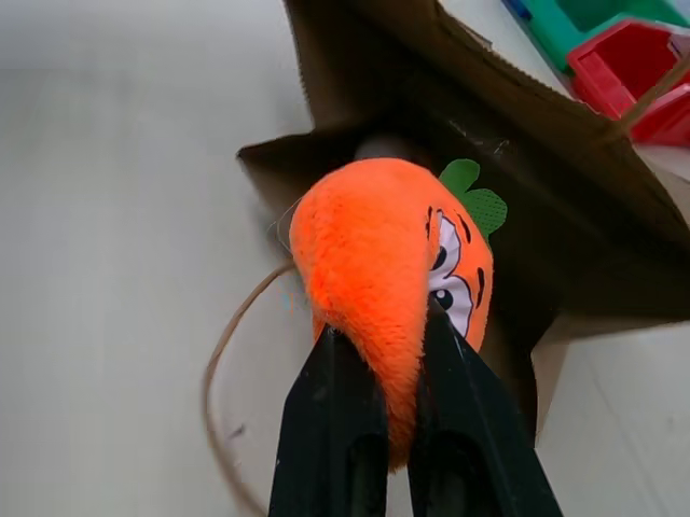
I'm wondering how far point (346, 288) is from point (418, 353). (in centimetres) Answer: 1.6 centimetres
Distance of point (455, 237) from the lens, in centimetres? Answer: 10.7 centimetres
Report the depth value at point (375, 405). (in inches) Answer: 2.4 inches
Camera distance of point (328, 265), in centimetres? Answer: 7.4 centimetres
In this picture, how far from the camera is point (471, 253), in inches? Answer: 4.4 inches
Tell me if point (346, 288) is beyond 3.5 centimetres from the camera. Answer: yes
